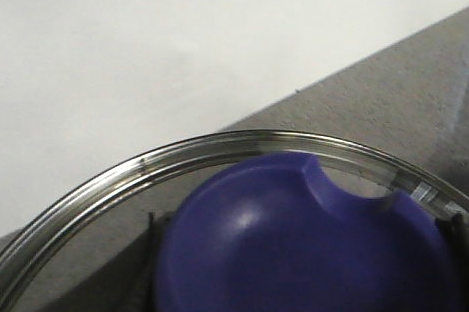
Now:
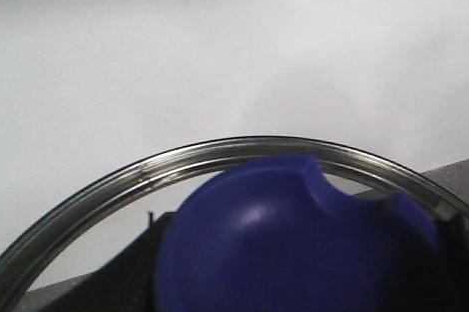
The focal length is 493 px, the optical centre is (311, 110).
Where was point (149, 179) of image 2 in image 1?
moved
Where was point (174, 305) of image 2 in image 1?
on the gripper
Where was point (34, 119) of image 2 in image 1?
out of view
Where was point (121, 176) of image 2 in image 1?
moved
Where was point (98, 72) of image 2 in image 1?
out of view
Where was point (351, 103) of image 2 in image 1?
[3, 98]
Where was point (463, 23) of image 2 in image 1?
out of view
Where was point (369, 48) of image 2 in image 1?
[0, 22]
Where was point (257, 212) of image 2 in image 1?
moved
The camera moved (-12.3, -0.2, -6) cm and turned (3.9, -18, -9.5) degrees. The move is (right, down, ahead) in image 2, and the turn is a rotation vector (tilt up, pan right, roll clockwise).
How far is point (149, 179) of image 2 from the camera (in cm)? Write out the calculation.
Match in image 1: it moved, so can't triangulate
Depth by eye: about 16.9 cm
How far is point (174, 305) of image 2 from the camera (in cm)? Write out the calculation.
Match in image 1: it moves with the camera, so can't triangulate
Depth by eye: about 8.3 cm
